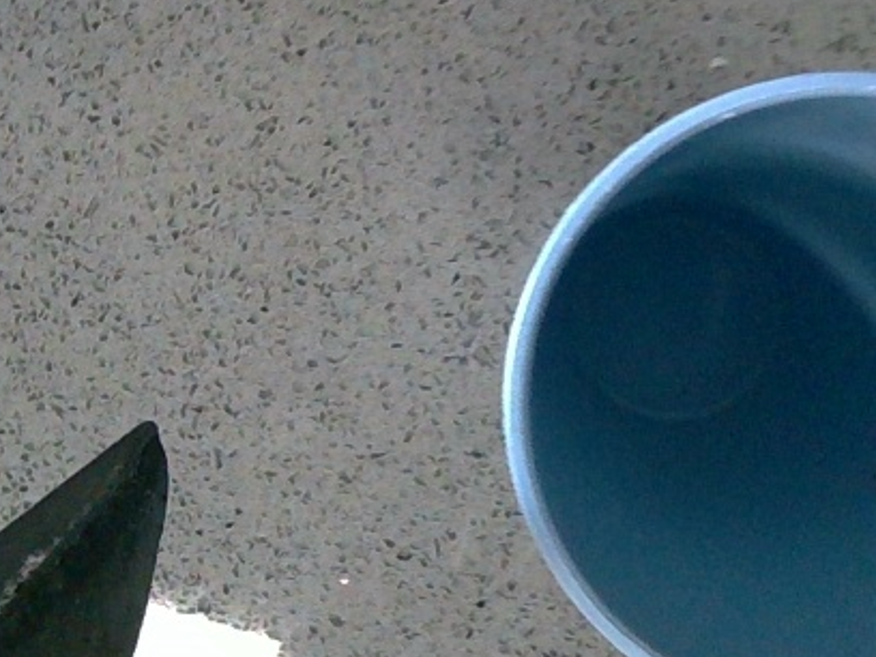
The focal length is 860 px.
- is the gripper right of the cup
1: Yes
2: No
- 2: No
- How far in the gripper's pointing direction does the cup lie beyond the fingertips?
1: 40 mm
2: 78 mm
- 2: 78 mm
